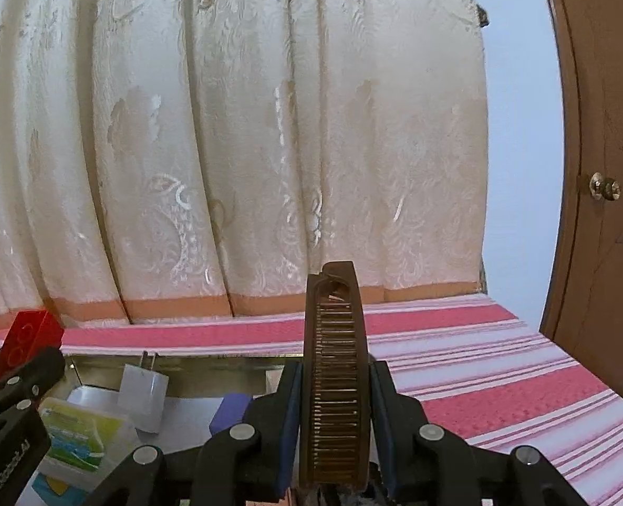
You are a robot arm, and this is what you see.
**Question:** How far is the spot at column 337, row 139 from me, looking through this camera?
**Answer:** 347 millimeters

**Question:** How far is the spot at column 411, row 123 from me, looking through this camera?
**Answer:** 359 millimeters

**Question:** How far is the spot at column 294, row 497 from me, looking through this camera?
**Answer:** 141 millimeters

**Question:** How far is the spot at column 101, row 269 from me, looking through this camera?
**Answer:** 371 millimeters

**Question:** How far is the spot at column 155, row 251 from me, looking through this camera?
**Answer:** 378 millimeters

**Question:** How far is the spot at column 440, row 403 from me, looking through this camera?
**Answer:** 239 millimeters

